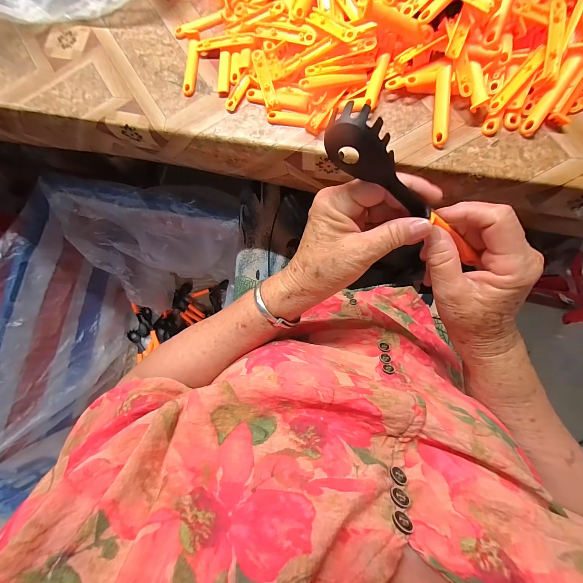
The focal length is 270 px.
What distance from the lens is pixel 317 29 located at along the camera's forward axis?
292mm

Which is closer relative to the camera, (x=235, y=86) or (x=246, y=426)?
(x=246, y=426)

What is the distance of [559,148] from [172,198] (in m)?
0.66

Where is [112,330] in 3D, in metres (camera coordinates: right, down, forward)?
(-0.652, 0.144, 0.972)

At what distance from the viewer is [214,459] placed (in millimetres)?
169

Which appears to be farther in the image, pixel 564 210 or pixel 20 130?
pixel 20 130

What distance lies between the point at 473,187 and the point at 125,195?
2.367 feet

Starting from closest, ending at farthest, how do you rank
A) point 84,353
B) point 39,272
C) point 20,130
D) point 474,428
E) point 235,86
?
point 474,428, point 235,86, point 20,130, point 39,272, point 84,353

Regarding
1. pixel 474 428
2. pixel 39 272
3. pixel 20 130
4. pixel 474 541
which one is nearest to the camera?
pixel 474 541

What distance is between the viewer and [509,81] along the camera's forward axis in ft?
0.89

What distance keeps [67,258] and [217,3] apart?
76.1 cm

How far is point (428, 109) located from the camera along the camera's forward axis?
0.953 ft

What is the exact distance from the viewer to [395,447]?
0.622 feet

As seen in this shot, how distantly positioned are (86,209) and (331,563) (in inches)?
35.53

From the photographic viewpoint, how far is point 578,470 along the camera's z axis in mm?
225

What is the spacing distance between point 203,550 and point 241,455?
0.05 meters

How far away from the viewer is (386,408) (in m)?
0.18

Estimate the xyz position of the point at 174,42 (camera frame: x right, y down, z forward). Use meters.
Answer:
(-0.150, -0.318, 0.341)

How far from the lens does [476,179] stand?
28.2 centimetres

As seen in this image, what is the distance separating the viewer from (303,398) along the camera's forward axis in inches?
7.16

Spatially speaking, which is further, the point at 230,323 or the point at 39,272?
the point at 39,272

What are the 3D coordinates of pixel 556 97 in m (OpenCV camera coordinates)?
(0.259, -0.190, 0.261)

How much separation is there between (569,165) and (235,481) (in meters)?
0.40
